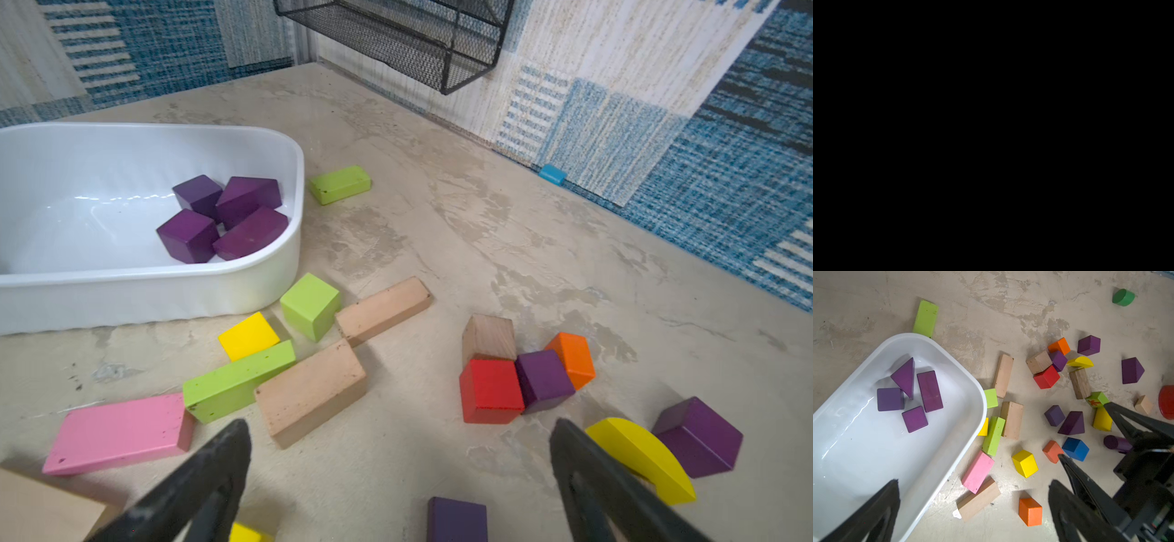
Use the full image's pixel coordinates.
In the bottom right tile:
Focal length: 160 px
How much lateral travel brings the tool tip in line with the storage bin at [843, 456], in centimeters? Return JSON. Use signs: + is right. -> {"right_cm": -18.7}
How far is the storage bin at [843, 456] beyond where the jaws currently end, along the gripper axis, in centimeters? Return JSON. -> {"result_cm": 10.1}
